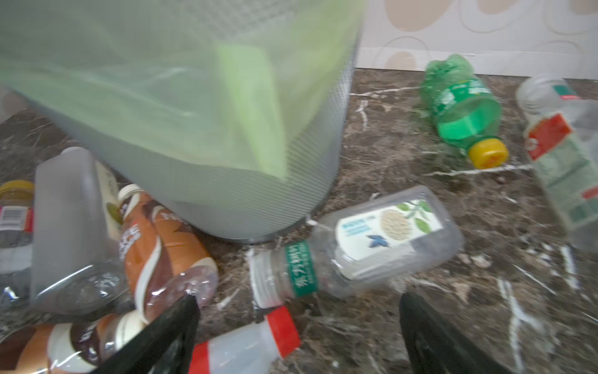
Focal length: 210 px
> In a Ken Burns effect going from the green yellow-capped bottle at (462, 103) to the red-capped white bottle at (244, 351), does the view drift left or right?
[A] left [B] right
A
> Would turning the camera left swing it away from or toward the green yellow-capped bottle at (462, 103)?
[A] toward [B] away from
B
> Does the red-capped white bottle at (244, 351) fall short of being as close to the camera as the green yellow-capped bottle at (462, 103)?
[A] no [B] yes
A
